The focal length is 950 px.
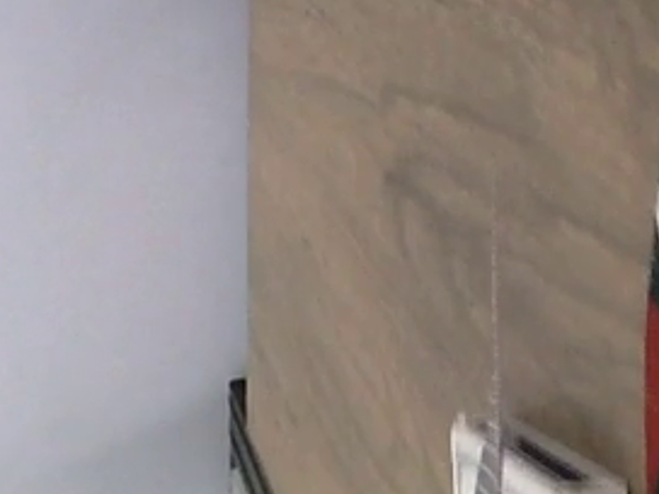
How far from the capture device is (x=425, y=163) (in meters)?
0.316

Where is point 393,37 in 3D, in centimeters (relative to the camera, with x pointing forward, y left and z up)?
(33.2, -2.3, 7.3)

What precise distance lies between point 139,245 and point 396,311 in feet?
1.012

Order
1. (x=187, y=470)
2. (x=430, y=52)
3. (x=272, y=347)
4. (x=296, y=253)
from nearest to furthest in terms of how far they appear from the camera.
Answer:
(x=430, y=52) → (x=296, y=253) → (x=272, y=347) → (x=187, y=470)

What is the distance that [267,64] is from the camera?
0.495 metres

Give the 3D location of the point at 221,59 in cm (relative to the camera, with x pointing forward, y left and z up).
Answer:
(58.9, 6.3, 11.3)

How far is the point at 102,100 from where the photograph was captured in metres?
0.580

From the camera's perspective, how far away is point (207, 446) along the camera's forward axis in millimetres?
735

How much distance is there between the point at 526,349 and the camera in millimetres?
263

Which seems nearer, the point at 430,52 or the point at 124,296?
the point at 430,52

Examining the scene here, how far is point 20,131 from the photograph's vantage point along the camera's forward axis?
0.576m

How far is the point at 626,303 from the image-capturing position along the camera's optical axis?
0.700 ft

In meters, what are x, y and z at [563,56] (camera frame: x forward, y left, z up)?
(0.227, -0.057, 0.047)

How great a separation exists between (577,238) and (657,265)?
35 millimetres

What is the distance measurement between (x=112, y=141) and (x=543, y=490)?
42.7 centimetres

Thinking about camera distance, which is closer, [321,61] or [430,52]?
[430,52]

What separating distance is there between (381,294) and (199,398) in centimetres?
36.6

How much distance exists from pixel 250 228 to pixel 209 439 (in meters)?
0.229

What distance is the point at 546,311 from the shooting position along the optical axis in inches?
9.83

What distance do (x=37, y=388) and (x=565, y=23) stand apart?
1.716 feet

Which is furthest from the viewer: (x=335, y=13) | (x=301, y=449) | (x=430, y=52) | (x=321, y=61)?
(x=301, y=449)

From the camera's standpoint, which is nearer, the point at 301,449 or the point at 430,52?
the point at 430,52

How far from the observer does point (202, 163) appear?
61.8 centimetres
